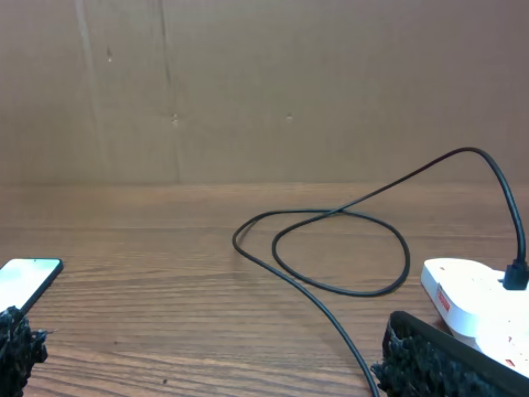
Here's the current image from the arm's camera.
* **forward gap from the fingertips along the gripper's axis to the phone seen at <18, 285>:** 25.5 centimetres.
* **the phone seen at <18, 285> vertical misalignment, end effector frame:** 19.0 centimetres down.
